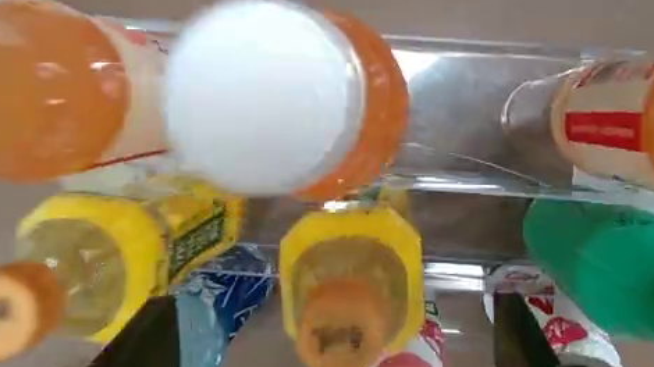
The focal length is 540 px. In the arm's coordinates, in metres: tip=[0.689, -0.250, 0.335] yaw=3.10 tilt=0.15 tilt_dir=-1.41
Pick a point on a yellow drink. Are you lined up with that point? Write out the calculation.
Yellow drink: pixel (345, 294)
Where the gripper would land: (350, 264)
Gap right in the image: about 0.000 m
Gap up in the image: about -0.005 m
Image right, in the arm's axes = (cos(yaw), sin(yaw)) = (cos(3.10), sin(3.10)) = (-0.999, 0.042)
Image up, in the arm's axes = (-sin(yaw), cos(yaw)) = (-0.042, -0.999)
Move = gap right * image right + gap up * image up = 0.000 * (-0.999, 0.042) + (-0.005) * (-0.042, -0.999) = (0.000, 0.005) m
New position = tip + move = (0.689, -0.250) + (0.000, 0.005) = (0.689, -0.245) m
Distance to move = sqrt(0.000^2 + 0.005^2) = 0.005 m
Lined up (within 0.02 m)? 0.005 < 0.02, so yes
